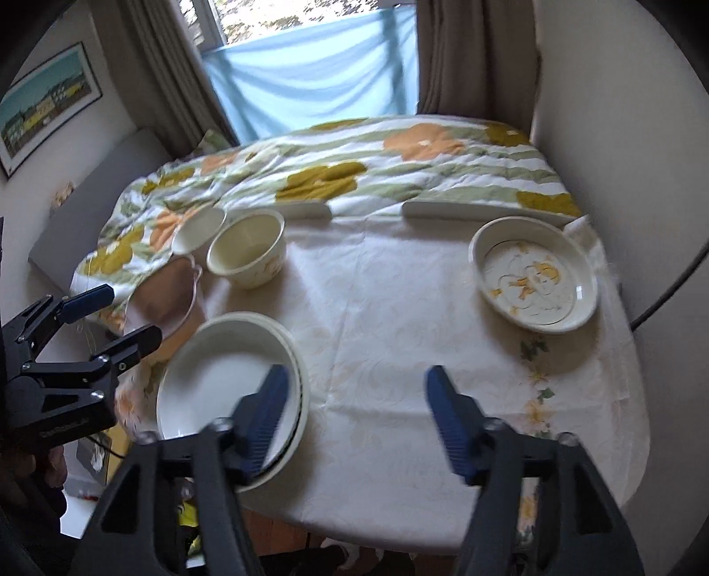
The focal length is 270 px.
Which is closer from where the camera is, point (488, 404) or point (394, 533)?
point (394, 533)

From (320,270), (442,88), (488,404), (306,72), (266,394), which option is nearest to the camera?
(266,394)

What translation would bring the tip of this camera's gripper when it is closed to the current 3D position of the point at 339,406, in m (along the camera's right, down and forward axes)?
(-0.017, 0.065, 0.122)

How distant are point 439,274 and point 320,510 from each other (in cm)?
28.8

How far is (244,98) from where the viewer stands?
114.9 cm

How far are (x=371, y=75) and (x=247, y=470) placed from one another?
1.572m

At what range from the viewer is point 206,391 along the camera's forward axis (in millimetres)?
259

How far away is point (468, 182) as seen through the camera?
701 millimetres

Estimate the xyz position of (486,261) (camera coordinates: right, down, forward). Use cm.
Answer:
(16.6, -5.2, 31.3)

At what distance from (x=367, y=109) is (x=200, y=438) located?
158.3 cm

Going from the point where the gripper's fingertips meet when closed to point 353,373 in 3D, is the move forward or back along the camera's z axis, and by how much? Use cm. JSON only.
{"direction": "forward", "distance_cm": 14.0}

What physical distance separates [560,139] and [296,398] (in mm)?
1228

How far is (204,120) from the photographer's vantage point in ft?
3.803

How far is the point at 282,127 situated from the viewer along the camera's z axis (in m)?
1.320

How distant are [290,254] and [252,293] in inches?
3.06

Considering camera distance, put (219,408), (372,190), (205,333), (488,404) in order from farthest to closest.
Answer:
(372,190), (205,333), (219,408), (488,404)

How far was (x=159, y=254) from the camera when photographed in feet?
2.621

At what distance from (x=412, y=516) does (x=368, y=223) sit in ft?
1.192

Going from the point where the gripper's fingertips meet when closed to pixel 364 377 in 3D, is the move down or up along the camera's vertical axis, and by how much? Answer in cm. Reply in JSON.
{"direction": "down", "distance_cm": 3.8}

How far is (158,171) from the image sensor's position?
1086 mm

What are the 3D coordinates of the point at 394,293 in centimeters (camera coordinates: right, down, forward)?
(4.5, -1.0, 31.4)

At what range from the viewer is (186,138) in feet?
4.005

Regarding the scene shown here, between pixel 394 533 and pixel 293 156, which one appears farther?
pixel 293 156

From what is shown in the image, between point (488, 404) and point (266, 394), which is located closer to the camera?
point (266, 394)

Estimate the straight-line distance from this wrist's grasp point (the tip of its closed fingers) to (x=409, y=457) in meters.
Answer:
0.141

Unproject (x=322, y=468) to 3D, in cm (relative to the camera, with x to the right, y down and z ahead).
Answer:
(-3.1, 15.4, 21.8)

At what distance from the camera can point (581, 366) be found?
21.7cm
